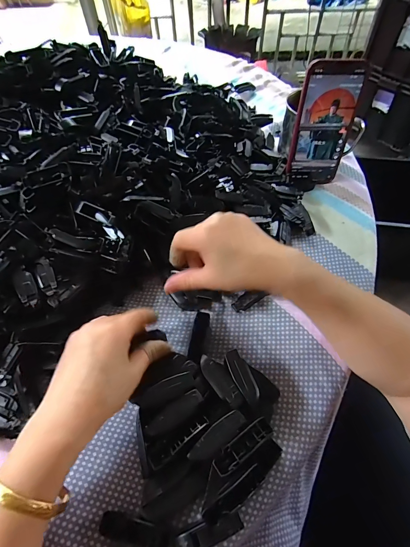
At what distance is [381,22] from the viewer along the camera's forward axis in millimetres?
1440

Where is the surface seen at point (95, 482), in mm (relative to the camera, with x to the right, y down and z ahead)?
(-96, 183, 261)

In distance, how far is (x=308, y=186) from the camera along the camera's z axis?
0.46 meters

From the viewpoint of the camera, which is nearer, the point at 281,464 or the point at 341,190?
the point at 281,464

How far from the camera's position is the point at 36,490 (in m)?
0.20

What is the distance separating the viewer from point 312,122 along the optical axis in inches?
16.02

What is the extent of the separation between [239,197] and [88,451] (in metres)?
0.33

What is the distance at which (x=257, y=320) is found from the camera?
1.116 ft

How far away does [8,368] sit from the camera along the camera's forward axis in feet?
0.94

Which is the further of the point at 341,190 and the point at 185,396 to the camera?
the point at 341,190

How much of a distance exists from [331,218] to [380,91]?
162.2 centimetres

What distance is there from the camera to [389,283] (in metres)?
1.26

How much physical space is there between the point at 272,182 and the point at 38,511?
1.436 feet

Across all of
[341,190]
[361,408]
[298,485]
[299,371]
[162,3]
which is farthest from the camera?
[162,3]

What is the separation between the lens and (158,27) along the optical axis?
2189mm

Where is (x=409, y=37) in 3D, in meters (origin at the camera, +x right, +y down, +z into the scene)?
(0.940, -1.084, 1.369)

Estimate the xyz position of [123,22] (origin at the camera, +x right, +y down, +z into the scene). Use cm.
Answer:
(-55.2, -170.6, 202.4)

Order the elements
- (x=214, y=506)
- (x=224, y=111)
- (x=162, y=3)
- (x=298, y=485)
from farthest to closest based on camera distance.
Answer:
(x=162, y=3), (x=224, y=111), (x=298, y=485), (x=214, y=506)

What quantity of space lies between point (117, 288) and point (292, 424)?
0.24m

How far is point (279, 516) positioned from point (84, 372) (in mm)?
273

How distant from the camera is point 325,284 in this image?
0.27m

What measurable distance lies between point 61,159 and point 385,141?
1917 mm
